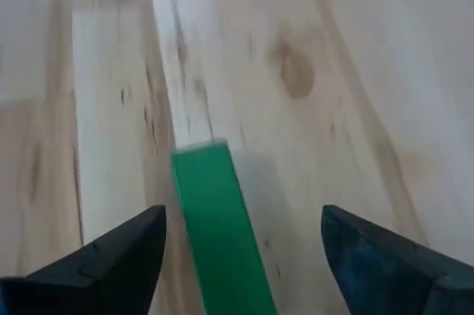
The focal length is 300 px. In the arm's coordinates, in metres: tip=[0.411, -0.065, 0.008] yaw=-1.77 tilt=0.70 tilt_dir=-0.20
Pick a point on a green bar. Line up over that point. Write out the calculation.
Green bar: at (216, 241)
Where the gripper would land: (246, 221)
Error right in the image: about -0.011 m
Error up in the image: about -0.007 m
Image right, in the arm's axes = (cos(yaw), sin(yaw)) = (cos(-1.77), sin(-1.77)) = (-0.198, -0.980)
Image up, in the arm's axes = (-sin(yaw), cos(yaw)) = (0.980, -0.198)
Move = error right * image right + error up * image up = -0.011 * (-0.198, -0.980) + (-0.007) * (0.980, -0.198) = (-0.005, 0.012) m
Goal = tip + move = (0.411, -0.065) + (-0.005, 0.012) = (0.406, -0.053) m
Length of the move = sqrt((-0.005)^2 + 0.012^2) = 0.013 m
Lined up before the move (within 0.02 m)? 0.013 < 0.02, so yes
